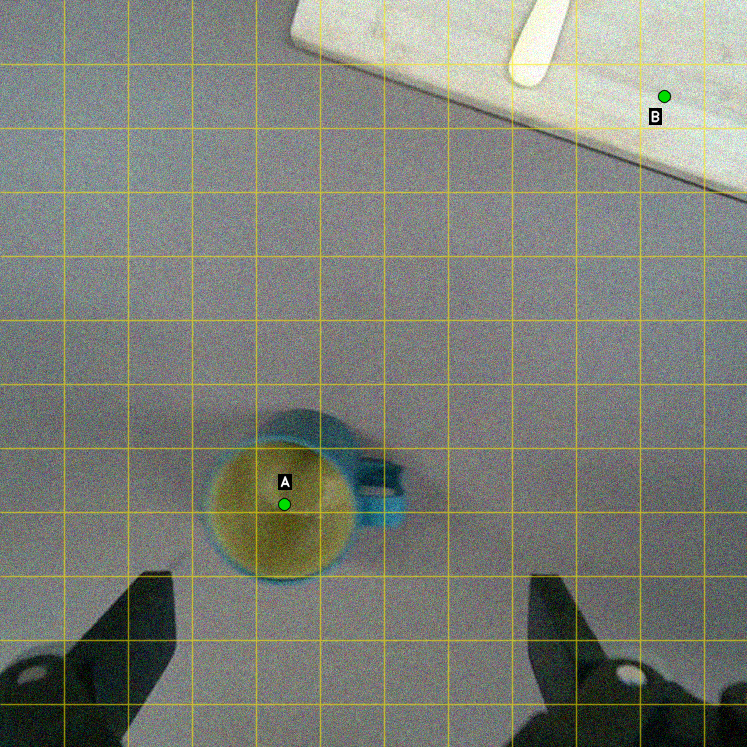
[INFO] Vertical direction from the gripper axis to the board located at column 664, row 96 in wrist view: up
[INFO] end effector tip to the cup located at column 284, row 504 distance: 0.236m
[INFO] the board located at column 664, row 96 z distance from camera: 0.365m
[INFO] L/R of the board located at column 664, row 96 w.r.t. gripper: right
